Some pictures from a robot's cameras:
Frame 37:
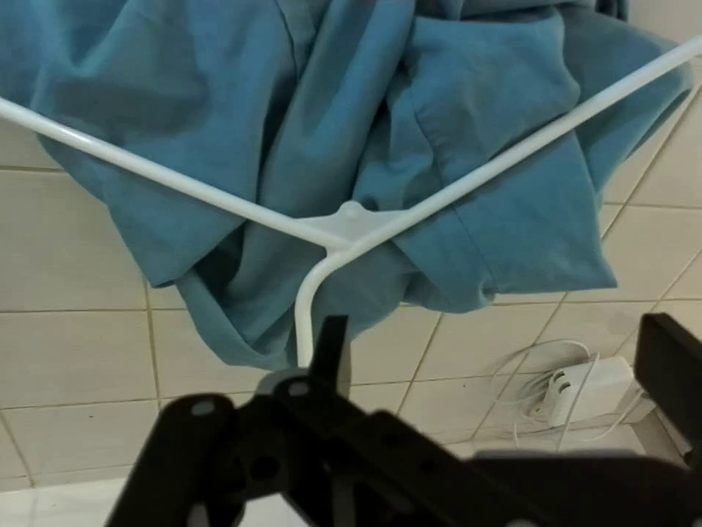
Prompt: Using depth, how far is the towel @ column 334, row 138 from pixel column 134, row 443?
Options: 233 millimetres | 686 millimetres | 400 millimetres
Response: 400 millimetres

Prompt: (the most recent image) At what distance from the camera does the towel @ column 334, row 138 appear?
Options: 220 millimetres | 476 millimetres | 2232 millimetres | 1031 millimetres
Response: 220 millimetres

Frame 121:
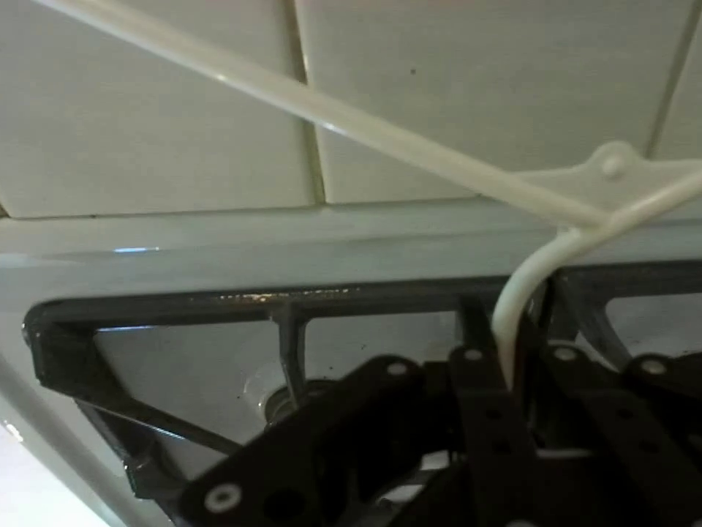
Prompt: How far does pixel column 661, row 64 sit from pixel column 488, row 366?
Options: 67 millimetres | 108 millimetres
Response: 108 millimetres

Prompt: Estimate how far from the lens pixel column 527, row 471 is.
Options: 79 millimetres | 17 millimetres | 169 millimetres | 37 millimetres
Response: 79 millimetres

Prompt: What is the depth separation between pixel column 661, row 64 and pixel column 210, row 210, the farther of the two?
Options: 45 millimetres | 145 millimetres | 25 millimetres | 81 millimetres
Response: 45 millimetres

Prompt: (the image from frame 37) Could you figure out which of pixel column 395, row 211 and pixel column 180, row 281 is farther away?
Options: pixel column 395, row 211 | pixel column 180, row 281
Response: pixel column 180, row 281

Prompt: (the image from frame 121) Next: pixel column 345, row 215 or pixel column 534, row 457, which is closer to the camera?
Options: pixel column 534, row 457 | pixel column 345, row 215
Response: pixel column 534, row 457

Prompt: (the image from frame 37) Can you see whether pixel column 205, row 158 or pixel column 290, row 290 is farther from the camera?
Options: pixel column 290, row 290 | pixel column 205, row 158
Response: pixel column 290, row 290

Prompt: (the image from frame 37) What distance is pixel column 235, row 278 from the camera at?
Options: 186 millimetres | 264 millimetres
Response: 264 millimetres

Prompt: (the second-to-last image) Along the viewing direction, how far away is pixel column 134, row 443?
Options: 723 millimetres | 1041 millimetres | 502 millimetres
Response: 502 millimetres

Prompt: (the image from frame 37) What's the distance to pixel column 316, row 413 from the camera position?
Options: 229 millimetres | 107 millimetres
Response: 107 millimetres

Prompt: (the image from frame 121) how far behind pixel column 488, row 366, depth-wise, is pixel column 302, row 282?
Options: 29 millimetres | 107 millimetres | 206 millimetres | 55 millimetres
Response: 107 millimetres

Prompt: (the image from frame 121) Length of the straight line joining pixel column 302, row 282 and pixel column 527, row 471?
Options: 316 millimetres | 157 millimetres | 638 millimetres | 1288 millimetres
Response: 157 millimetres

